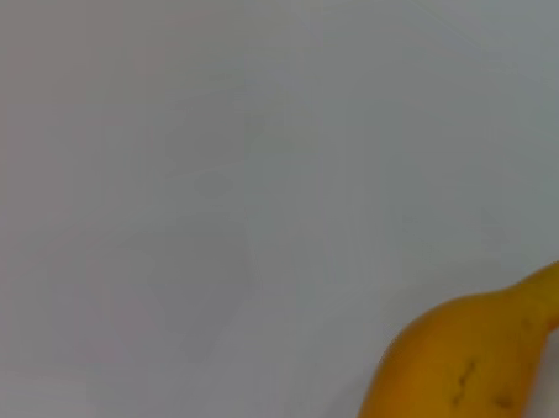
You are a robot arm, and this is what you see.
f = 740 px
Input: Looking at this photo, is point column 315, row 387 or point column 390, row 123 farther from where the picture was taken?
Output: point column 390, row 123
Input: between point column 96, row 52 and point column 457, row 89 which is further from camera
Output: point column 96, row 52
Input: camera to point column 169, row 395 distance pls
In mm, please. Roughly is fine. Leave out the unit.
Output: 237
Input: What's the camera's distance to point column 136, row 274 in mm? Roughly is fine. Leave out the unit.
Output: 268
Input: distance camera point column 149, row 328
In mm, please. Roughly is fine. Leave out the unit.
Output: 254
